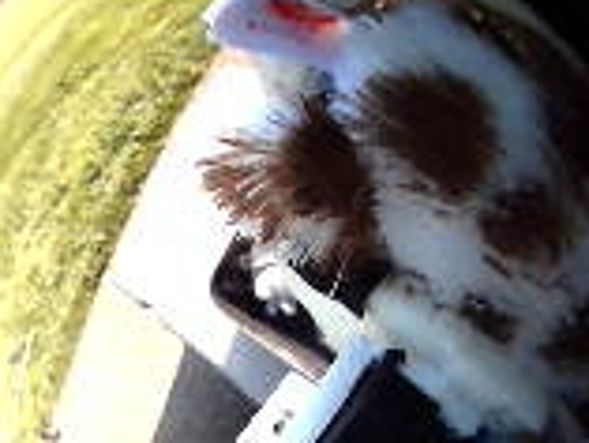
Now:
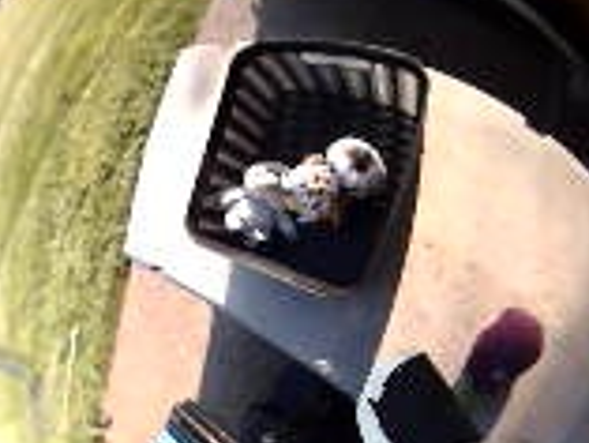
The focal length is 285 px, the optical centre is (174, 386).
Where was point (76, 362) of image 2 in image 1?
[28, 368]
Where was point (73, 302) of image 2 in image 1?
[32, 304]
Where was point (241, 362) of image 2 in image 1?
[209, 398]
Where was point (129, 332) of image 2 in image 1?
[89, 346]
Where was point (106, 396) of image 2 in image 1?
[57, 408]
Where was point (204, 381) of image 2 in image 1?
[166, 411]
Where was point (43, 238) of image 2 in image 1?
[9, 229]
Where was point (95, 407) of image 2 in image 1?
[44, 418]
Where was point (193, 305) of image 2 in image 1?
[164, 333]
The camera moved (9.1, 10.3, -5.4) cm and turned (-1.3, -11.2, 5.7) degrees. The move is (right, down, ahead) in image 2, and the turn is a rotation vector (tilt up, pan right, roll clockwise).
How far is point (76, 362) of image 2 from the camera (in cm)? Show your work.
Match in image 1: (28, 368)
Lens distortion: too large to triangulate
Depth by eye ≈ 221.9 cm
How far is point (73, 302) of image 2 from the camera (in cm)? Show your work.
Match in image 1: (32, 304)
Lens distortion: too large to triangulate
Depth by eye ≈ 206.2 cm
